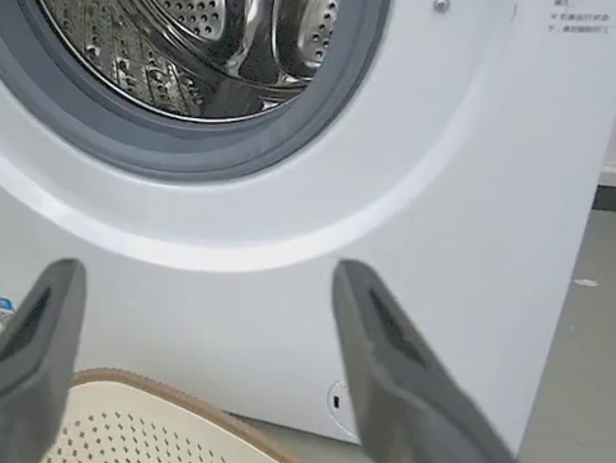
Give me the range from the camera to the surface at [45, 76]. 50.7 cm
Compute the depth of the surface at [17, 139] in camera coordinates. 53.3 cm
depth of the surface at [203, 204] 52.0 cm
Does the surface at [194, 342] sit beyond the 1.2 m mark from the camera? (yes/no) no
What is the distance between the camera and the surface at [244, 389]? 63.1 cm
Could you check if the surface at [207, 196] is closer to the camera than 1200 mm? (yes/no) yes
